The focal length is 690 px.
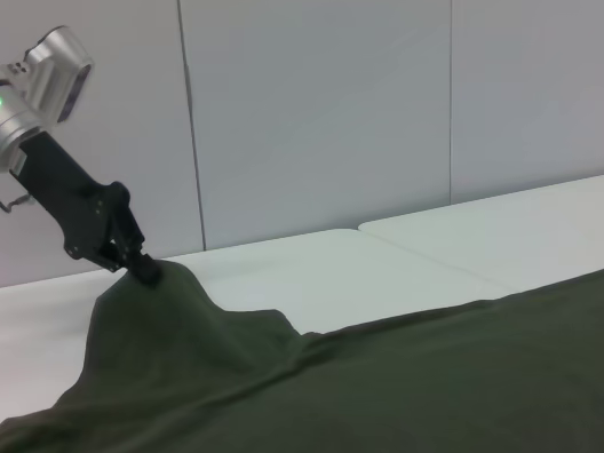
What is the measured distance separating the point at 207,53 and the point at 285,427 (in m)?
0.527

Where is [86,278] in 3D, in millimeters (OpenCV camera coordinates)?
(-248, 60, 804)

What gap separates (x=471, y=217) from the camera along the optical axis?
0.957 m

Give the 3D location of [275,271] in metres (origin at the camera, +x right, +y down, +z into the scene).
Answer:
(-0.030, 0.051, 0.780)

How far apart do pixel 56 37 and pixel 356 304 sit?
1.209ft

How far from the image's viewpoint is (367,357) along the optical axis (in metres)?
0.527

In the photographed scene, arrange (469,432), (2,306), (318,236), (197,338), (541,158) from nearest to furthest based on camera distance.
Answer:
1. (469,432)
2. (197,338)
3. (2,306)
4. (318,236)
5. (541,158)

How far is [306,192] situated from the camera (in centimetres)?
93.6

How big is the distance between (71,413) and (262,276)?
33.8 cm

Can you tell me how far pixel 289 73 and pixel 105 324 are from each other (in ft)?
1.392

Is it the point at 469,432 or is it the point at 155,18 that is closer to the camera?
the point at 469,432

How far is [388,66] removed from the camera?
3.110 feet

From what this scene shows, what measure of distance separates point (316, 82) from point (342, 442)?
58.4 cm

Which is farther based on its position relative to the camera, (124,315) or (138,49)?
(138,49)

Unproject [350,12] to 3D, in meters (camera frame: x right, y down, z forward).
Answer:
(0.063, -0.278, 0.904)

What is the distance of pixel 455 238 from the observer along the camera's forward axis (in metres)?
0.860

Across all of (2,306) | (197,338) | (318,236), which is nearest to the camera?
(197,338)

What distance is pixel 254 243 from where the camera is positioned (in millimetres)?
913

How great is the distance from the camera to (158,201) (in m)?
0.848

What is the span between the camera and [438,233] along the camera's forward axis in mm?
889

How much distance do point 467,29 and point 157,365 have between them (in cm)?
68.9

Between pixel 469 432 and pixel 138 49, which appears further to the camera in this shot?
pixel 138 49

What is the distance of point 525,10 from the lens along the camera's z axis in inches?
40.54
